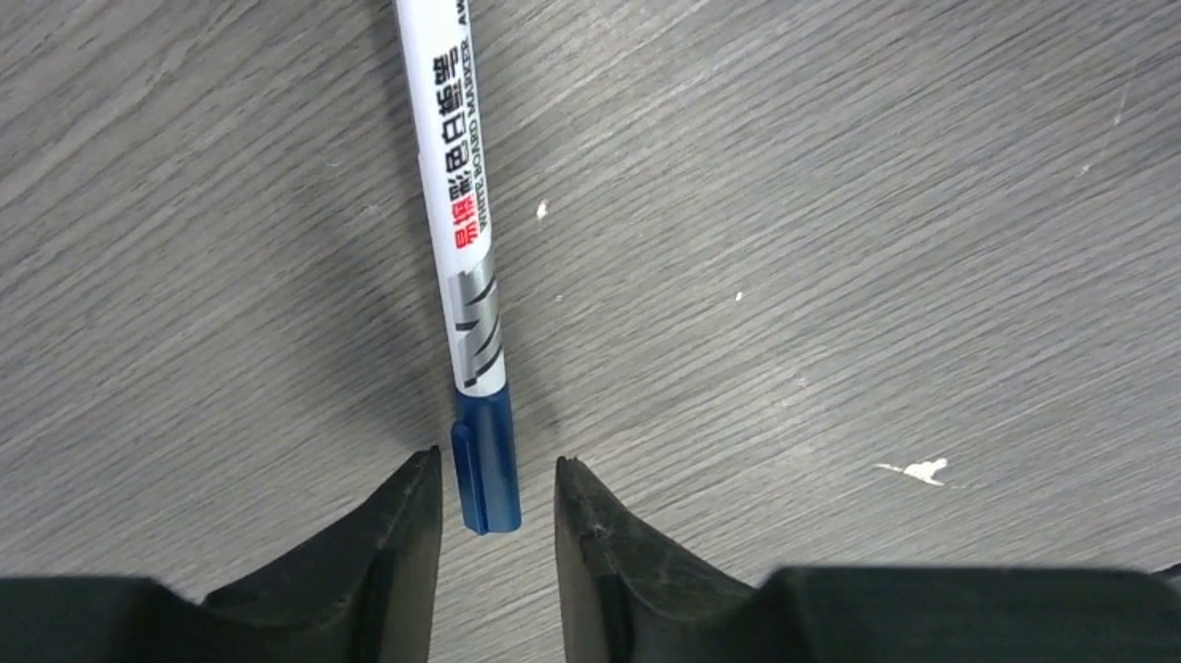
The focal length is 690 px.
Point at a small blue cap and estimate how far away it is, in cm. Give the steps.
Location: (480, 430)
Opposite edges: (455, 463), (515, 457)
Size in pixels = sqrt((515 - 455)^2 + (463 - 457)^2) = 60 px
True size ≈ 1.3 cm
Distance = focal length * true size / size in pixels = 690 * 1.3 / 60 = 14.9 cm
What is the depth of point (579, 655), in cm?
10.2
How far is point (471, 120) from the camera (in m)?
0.102
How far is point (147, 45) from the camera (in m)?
0.101
